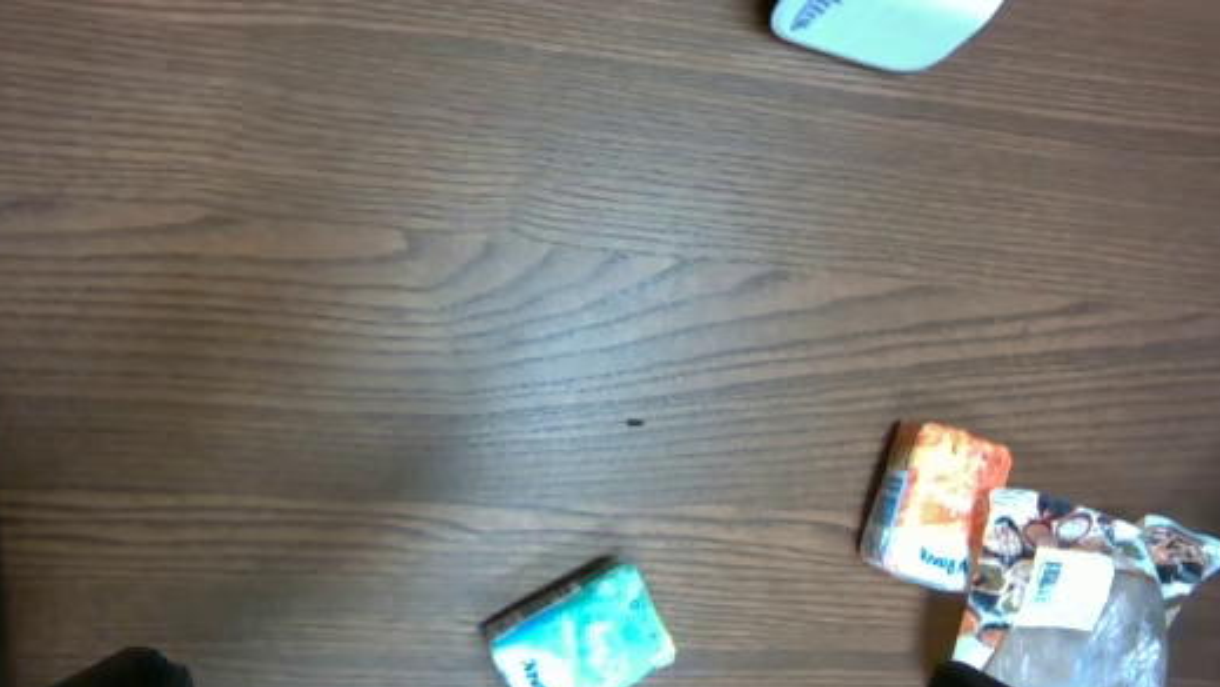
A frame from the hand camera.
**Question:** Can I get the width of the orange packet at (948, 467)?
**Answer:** 0.046 m

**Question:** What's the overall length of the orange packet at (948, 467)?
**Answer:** 0.077 m

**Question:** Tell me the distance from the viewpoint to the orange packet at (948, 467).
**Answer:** 0.369 m

